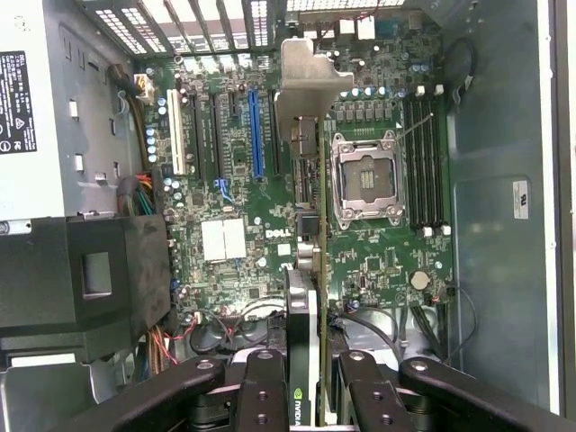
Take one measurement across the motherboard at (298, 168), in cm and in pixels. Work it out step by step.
True size ≈ 31.0 cm
Edge pixels: (160, 180), (446, 157)
Size in the image = √((446 - 160)² + (180 - 157)²) = 287 px
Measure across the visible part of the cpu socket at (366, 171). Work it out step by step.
True size ≈ 8.3 cm
Edge pixels: (365, 141), (369, 218)
Size in the image = √((369 - 365)² + (218 - 141)²) = 77 px
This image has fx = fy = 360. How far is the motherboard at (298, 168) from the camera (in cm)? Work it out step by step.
Depth = focal length × true size / size in the image = 360 × 31.0 / 287 = 38.9 cm
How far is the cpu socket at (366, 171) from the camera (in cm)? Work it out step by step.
Depth = focal length × true size / size in the image = 360 × 8.3 / 77 = 38.8 cm
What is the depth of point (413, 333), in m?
0.41
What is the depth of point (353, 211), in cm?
38.3
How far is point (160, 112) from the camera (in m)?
0.37
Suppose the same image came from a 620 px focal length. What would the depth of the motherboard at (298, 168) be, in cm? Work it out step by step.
Depth = focal length × true size / size in the image = 620 × 31.0 / 287 = 67.0 cm
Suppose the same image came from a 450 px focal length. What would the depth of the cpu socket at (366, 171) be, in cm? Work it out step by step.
Depth = focal length × true size / size in the image = 450 × 8.3 / 77 = 48.5 cm
